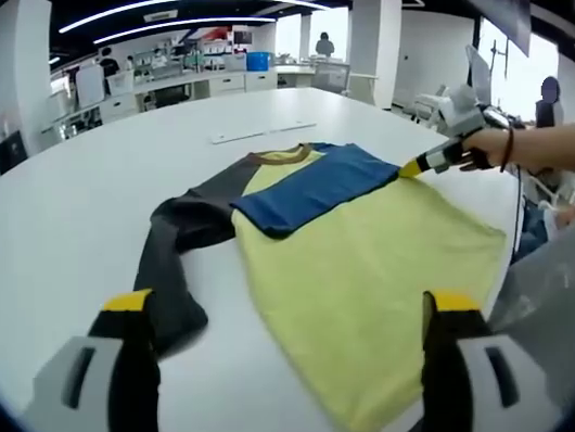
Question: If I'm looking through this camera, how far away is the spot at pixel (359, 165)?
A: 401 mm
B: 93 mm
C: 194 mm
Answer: A

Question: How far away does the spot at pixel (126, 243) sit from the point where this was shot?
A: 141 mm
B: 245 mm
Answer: B

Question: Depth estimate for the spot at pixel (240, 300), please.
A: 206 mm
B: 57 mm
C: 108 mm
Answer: A

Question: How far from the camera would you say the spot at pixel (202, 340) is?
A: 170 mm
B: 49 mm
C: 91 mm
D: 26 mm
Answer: A

